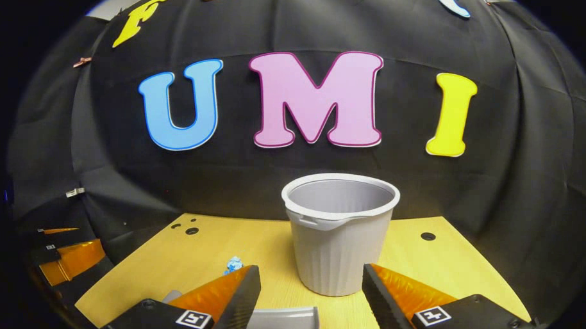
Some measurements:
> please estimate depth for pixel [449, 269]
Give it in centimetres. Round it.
33
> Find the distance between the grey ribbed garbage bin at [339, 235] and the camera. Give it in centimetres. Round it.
28
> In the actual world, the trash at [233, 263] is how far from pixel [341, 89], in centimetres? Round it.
59
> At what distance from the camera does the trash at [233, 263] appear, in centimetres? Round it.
45
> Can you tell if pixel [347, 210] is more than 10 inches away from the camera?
yep
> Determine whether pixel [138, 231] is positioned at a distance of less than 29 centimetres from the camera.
nope
